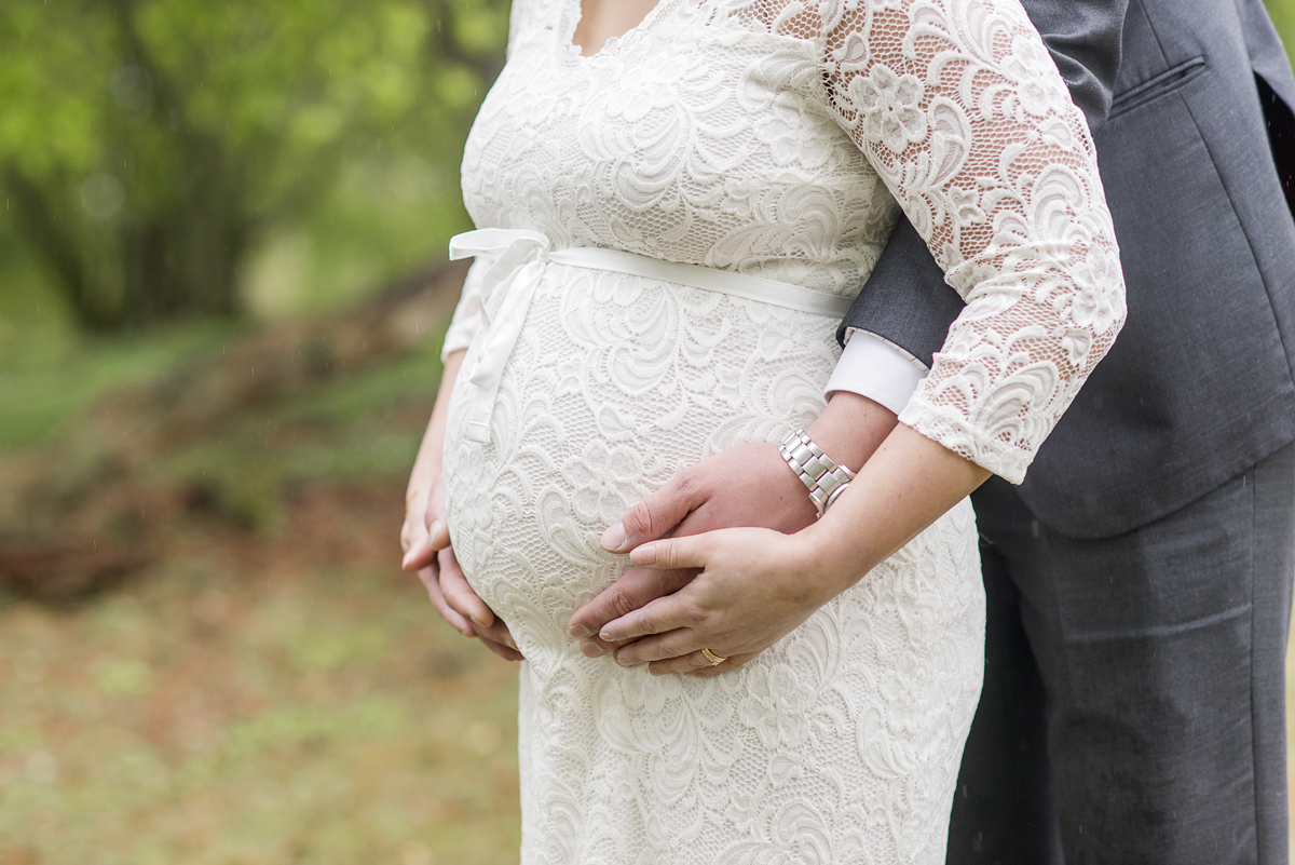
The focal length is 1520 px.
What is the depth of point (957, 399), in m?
1.075
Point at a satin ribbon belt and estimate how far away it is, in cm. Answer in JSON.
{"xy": [531, 267], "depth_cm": 125.6}
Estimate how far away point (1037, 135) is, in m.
1.067
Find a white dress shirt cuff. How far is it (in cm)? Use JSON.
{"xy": [876, 370], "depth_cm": 113.9}
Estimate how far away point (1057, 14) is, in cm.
120.6
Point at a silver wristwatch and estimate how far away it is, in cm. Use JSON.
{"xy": [815, 469], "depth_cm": 113.3}
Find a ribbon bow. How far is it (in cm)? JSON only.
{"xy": [509, 308], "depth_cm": 125.8}
